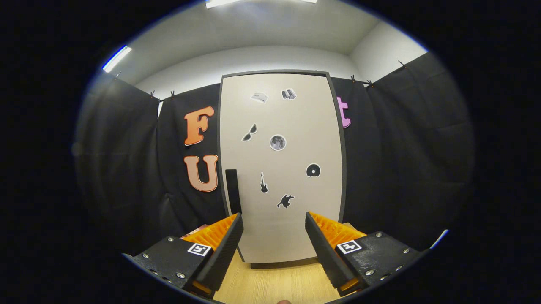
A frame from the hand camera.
Depth estimate for the shoe cabinet located at (281, 126), please.
Answer: around 39.5 cm
How far apart are the shoe cabinet located at (281, 126) and the surface at (347, 218) in real space, point to point?
Answer: around 103.1 cm
Looking at this photo, what's the depth of the surface at (250, 158)?
Answer: around 39.5 cm
is the surface at (347, 218) more distant from the lens than the surface at (239, 122)
Yes or no?
Answer: yes
